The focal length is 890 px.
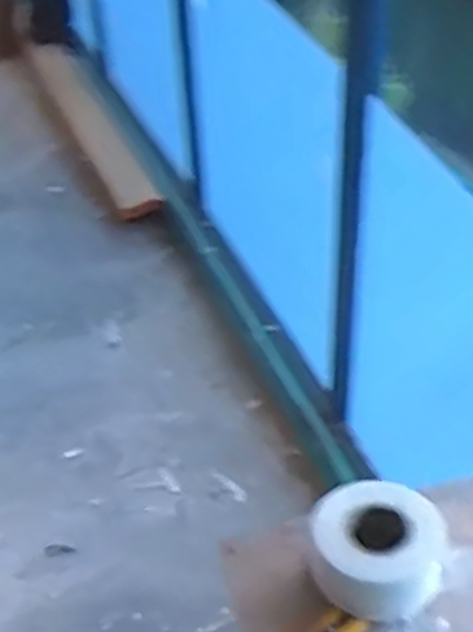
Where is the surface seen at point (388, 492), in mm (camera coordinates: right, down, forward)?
(133, 155, 772)

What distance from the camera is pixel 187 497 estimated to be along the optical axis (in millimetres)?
2840

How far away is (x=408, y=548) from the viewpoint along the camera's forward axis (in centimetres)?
71.8

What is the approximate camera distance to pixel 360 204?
111.35 inches

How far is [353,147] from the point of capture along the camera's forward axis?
2707 millimetres

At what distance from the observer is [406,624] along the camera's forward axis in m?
0.722

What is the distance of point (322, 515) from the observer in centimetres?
75.6

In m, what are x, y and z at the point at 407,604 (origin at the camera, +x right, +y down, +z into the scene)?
(0.140, 0.236, 0.717)

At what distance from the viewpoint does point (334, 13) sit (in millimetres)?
2337

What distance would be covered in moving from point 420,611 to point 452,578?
41 mm

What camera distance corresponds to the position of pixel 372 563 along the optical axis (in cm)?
71.6

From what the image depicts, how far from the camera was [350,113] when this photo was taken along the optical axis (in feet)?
8.345

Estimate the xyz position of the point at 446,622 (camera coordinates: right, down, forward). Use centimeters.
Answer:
(17.5, 25.5, 72.8)
